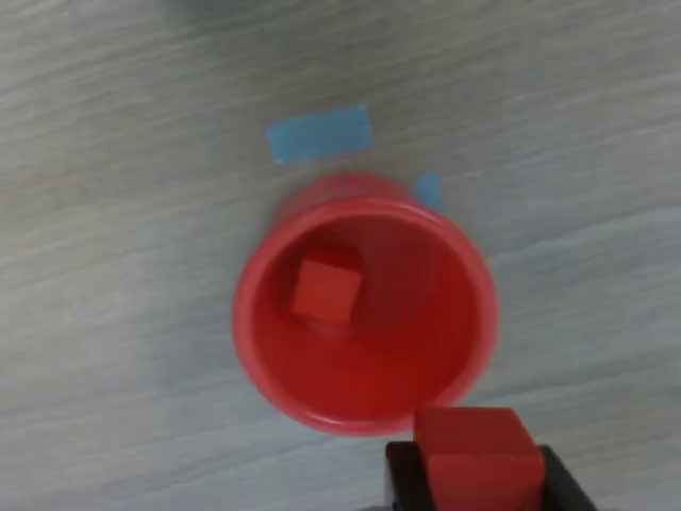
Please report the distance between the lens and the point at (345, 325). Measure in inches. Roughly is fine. 12 in
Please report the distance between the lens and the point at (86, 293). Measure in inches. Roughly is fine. 12 in
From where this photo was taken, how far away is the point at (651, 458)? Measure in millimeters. 354 mm
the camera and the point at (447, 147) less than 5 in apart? no
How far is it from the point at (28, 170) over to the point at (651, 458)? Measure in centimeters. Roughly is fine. 34 cm
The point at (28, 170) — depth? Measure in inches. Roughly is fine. 11 in
